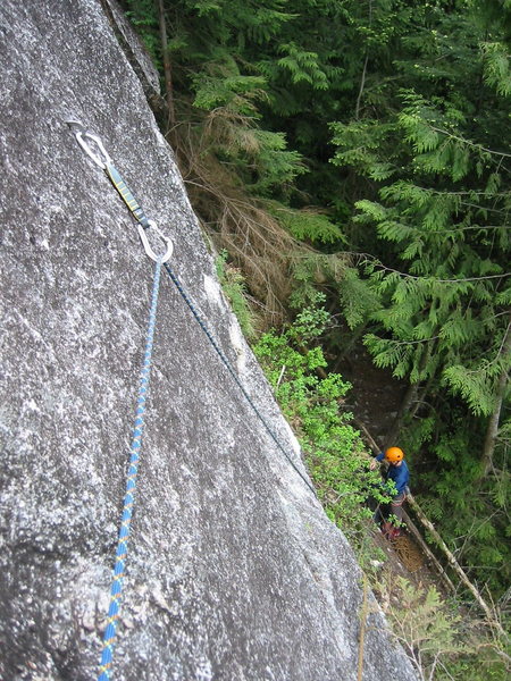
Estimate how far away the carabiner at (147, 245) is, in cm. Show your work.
Endpoints: (148, 221), (164, 263)
Actual span: about 29.3 cm
Apparent span = sqrt((164 - 148)^2 + (263 - 221)^2) = 45 px
Focal length: about 530 px
Depth = focal length * actual span / apparent span = 530 * 29.3 / 45 = 345.1 cm
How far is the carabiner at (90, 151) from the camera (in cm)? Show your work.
Endpoints: (67, 119), (106, 169)
Actual span: about 39.5 cm
Apparent span = sqrt((106 - 67)^2 + (169 - 119)^2) = 63 px
Depth = focal length * actual span / apparent span = 530 * 39.5 / 63 = 332.3 cm
